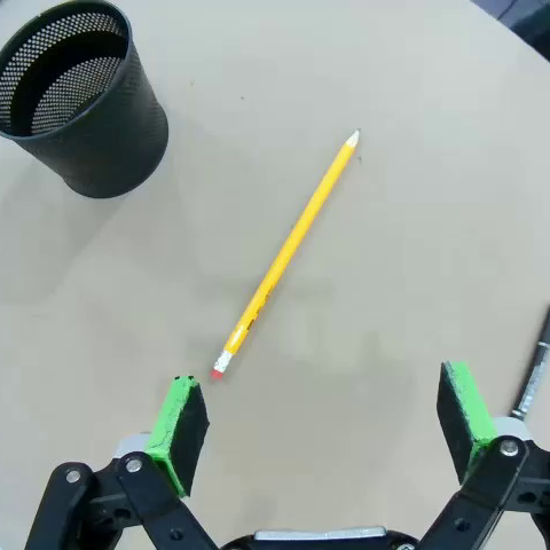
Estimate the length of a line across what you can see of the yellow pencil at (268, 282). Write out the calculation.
Real span ≈ 18.0 cm
Edges: (213, 377), (358, 131)
Span in the image = √((358 - 213)² + (377 - 131)²) = 286 px
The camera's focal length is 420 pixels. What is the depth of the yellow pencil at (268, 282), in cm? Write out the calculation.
Depth = focal length × real span / span in the image = 420 × 18.0 / 286 = 26.4 cm
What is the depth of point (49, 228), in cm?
22.8
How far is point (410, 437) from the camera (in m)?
0.250
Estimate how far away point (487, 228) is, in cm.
27.0
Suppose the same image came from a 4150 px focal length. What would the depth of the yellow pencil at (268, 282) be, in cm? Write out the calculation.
Depth = focal length × real span / span in the image = 4150 × 18.0 / 286 = 261.2 cm
